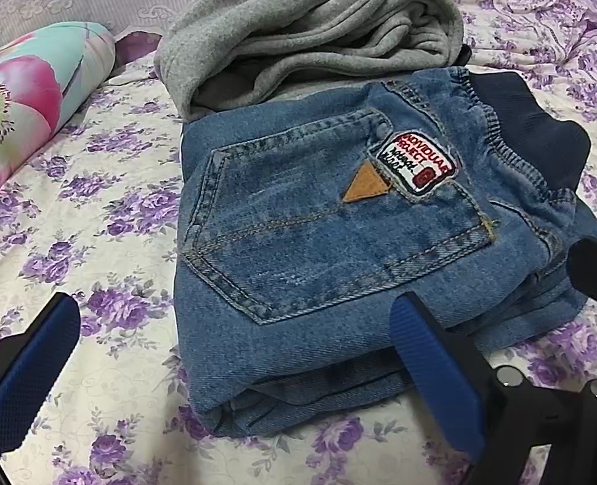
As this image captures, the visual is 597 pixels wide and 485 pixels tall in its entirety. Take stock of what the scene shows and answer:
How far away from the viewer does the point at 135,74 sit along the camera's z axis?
514mm

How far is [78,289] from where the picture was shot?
202 millimetres

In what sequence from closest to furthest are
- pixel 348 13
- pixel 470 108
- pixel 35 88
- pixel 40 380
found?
pixel 40 380
pixel 470 108
pixel 348 13
pixel 35 88

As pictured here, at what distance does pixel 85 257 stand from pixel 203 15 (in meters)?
0.18

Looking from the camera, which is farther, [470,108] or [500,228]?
[470,108]

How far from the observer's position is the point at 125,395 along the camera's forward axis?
153 mm

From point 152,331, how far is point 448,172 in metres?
0.16

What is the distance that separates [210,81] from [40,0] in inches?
22.03

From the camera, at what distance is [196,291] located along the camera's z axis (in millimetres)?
156

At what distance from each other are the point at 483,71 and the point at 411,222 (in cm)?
40.0

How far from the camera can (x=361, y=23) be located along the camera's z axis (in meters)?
0.22

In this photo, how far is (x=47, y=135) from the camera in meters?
0.35

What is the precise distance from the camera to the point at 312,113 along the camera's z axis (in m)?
0.20

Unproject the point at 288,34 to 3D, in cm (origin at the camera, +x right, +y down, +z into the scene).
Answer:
(-0.3, -12.9, 21.2)

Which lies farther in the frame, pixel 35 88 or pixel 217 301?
pixel 35 88

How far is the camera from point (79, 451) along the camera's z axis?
129 millimetres

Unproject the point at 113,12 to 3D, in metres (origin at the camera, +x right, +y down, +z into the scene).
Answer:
(-0.314, -0.399, 0.513)

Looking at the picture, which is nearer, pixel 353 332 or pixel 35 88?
pixel 353 332

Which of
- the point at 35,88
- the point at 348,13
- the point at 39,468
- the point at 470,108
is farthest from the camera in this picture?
the point at 35,88

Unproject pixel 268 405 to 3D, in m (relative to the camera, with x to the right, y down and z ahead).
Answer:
(-0.009, 0.064, 0.138)

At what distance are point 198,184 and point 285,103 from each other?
0.07 meters

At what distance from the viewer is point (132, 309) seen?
19.2 cm

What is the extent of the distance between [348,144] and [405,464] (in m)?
0.15
